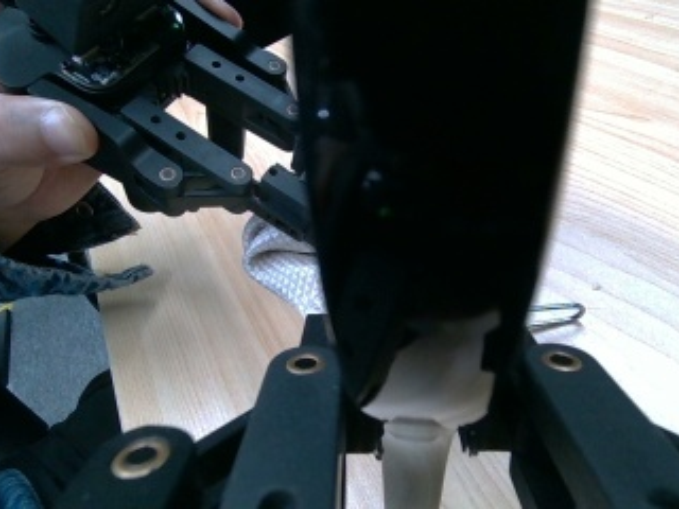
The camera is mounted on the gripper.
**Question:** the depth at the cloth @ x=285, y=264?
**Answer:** 0.175 meters.

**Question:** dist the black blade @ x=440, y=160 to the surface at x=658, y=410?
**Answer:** 0.186 meters.

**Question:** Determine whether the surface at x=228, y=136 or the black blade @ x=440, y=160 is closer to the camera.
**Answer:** The black blade @ x=440, y=160.

